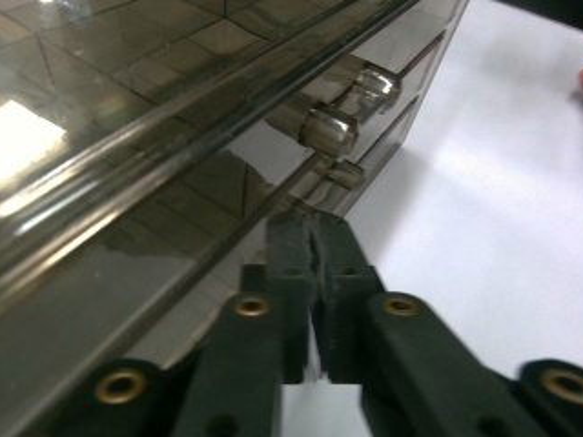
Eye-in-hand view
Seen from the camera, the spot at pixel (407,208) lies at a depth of 19.9 centimetres.
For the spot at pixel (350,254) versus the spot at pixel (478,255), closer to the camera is the spot at pixel (350,254).
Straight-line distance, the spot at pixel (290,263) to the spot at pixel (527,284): 14.6 centimetres.
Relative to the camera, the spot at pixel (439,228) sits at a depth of 19.5 centimetres.
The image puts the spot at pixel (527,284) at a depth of 18.2 centimetres.
